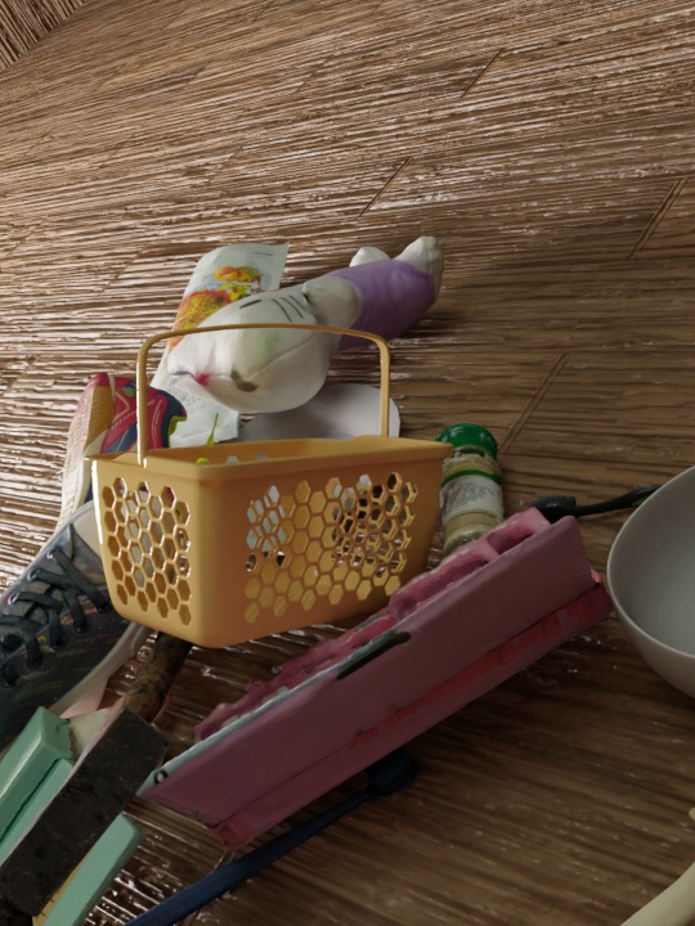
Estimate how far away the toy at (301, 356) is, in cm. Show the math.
Edges: (163, 374), (443, 261)
Physical span: about 22.9 cm
Apparent span = sqrt((443 - 163)^2 + (374 - 261)^2) = 302 px
Focal length: about 1180 px
Distance from the camera = focal length * physical span / apparent span = 1180 * 22.9 / 302 = 89.5 cm
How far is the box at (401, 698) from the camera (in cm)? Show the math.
Edges: (158, 806), (581, 536)
Physical span: about 24.9 cm
Apparent span = sqrt((581 - 158)^2 + (806 - 536)^2) = 502 px
Distance from the camera = focal length * physical span / apparent span = 1180 * 24.9 / 502 = 58.5 cm
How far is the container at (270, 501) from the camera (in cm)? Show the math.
Edges: (91, 483), (440, 483)
Physical span: about 19.9 cm
Apparent span = 440 - 91 = 349 px
Distance from the camera = focal length * physical span / apparent span = 1180 * 19.9 / 349 = 67.3 cm
